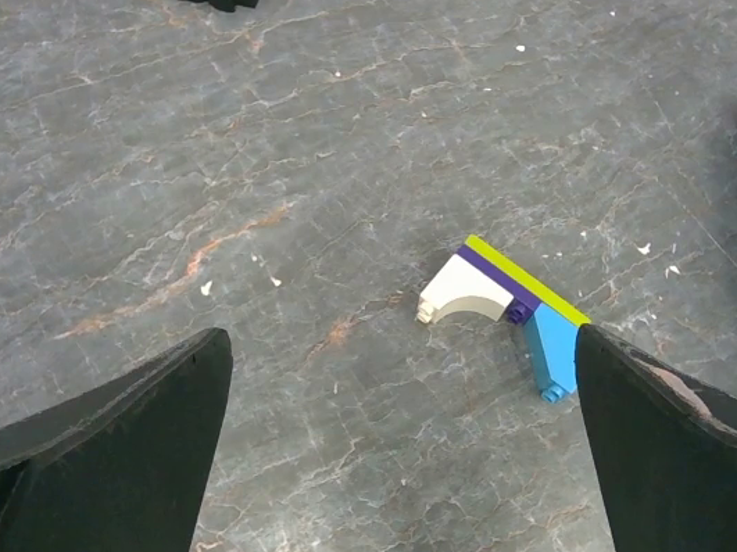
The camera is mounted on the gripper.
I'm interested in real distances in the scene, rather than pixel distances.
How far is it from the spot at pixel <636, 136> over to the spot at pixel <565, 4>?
0.147 meters
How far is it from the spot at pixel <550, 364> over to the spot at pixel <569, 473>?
0.071 meters
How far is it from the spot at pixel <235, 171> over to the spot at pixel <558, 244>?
0.246 meters
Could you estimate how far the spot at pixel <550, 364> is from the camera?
0.365 meters
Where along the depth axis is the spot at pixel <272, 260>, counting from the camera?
0.426 meters
